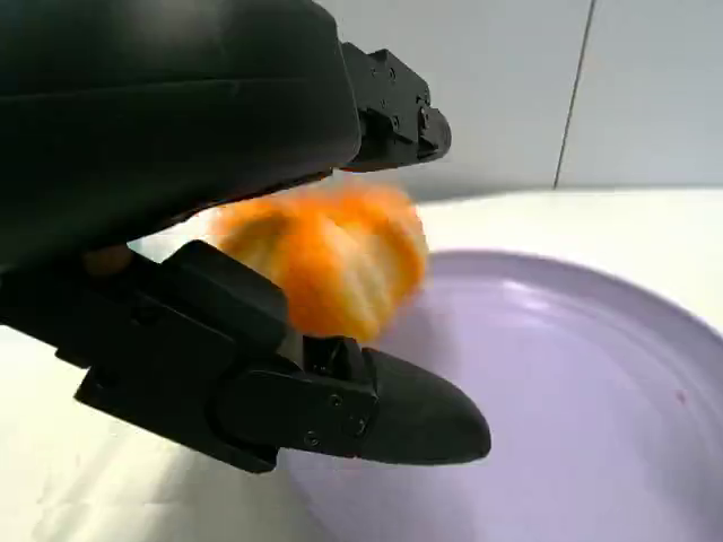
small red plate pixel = not in the image
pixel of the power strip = no power strip in this image
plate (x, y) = [588, 395]
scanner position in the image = no scanner visible
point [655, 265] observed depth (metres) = 0.29
